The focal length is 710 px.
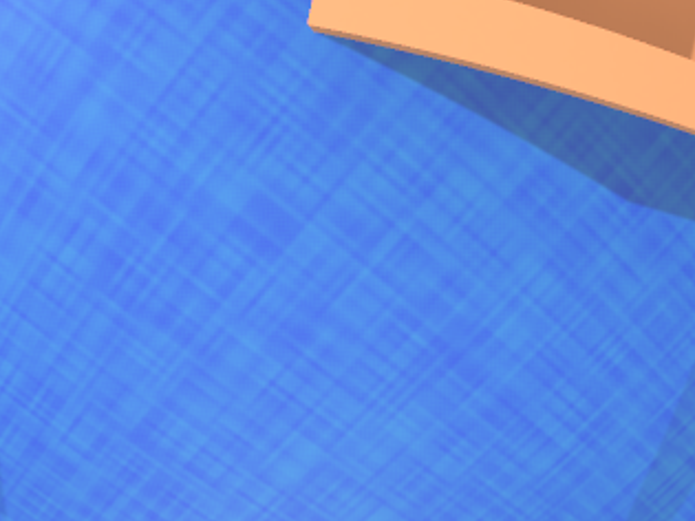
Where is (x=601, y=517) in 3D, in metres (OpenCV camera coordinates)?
(0.045, 0.044, 0.113)

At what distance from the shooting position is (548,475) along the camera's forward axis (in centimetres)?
11.0

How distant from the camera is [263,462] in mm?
107

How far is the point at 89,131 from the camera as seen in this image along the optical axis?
91mm

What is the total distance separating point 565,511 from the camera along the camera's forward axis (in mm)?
112

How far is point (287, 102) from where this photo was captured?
9.1cm

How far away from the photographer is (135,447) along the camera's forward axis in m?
0.11

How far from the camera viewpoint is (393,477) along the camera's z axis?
0.357 feet

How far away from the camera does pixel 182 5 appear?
87 millimetres

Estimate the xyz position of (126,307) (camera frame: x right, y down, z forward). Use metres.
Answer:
(-0.032, 0.007, 0.099)

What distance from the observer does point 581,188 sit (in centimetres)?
9.6
